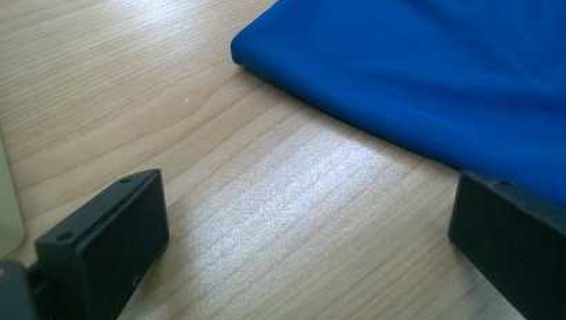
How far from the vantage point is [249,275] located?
0.301 ft

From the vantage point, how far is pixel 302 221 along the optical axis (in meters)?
0.099

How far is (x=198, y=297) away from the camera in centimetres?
8.9

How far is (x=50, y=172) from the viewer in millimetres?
107

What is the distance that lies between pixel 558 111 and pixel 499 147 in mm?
31

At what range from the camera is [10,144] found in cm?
11.1

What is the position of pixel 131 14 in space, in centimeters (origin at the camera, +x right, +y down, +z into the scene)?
(-7.6, -7.3, 14.7)

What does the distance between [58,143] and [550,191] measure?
17.5 cm

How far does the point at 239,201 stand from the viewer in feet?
0.336

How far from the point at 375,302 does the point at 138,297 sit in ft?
0.235

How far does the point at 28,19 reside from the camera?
0.472 ft

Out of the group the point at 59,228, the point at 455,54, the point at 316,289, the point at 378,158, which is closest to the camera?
the point at 59,228

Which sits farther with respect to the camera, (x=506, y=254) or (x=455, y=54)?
(x=455, y=54)

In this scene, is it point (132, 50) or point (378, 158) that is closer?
point (378, 158)

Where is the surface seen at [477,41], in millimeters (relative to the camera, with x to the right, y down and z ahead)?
(90, -55, 138)

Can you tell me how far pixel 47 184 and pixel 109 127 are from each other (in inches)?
1.15

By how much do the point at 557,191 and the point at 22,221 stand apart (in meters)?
0.177

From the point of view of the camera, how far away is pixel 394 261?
0.094 metres

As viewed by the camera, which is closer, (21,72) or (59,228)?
(59,228)

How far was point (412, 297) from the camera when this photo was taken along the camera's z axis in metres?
0.089

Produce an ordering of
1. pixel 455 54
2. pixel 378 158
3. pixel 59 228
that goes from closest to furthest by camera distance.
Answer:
pixel 59 228 → pixel 378 158 → pixel 455 54

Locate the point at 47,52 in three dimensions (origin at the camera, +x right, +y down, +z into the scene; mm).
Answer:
(-108, -49, 134)

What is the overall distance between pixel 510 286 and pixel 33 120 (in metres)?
0.165
